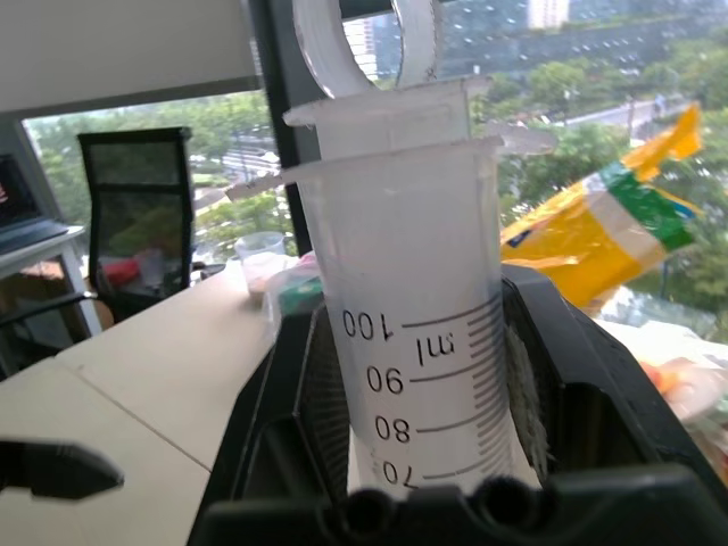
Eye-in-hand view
Tell me if the spot at pixel (338, 216) is nearer to the camera than 10 cm.
yep
Please report the distance between the lens and the spot at pixel (306, 26). Reply in plain English.
The depth is 7.2 cm.
Pick the nearer of the spot at pixel (398, 185) and the spot at pixel (98, 391). Reply in plain English.
The spot at pixel (398, 185), it seems.
Camera distance of the spot at pixel (323, 465)? Reply in plain English.
Somewhere near 7.0 cm.
